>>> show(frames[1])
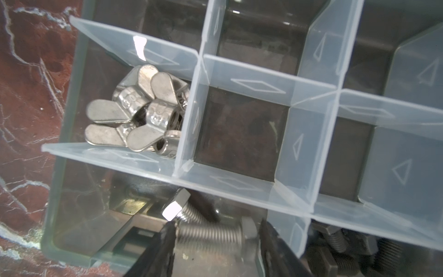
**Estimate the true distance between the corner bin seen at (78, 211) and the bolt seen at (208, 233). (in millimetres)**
100

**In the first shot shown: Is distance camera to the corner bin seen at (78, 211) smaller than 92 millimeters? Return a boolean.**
False

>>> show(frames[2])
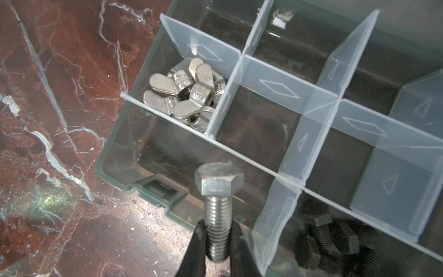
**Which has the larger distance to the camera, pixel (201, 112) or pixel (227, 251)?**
pixel (201, 112)

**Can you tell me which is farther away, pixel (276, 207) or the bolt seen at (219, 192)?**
pixel (276, 207)

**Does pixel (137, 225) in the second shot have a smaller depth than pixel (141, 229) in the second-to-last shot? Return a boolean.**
False

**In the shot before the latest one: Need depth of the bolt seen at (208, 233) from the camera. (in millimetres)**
93

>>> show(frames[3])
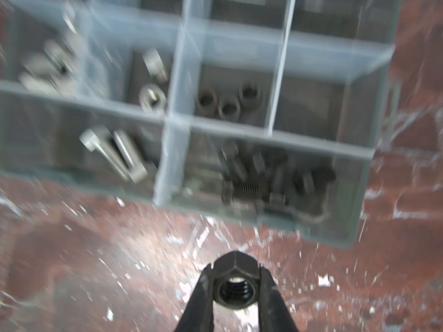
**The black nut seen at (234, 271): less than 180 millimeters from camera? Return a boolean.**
True

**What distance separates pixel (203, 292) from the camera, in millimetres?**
77

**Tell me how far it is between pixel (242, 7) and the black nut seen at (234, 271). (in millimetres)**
213

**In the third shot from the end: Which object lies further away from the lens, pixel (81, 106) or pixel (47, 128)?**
pixel (47, 128)

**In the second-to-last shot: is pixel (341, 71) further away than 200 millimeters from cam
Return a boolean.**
False

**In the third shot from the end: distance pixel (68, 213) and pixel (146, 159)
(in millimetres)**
66

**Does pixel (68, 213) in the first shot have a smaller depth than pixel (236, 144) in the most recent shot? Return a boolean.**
True

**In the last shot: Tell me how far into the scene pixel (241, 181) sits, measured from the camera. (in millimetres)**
188

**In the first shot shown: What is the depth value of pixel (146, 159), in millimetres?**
102

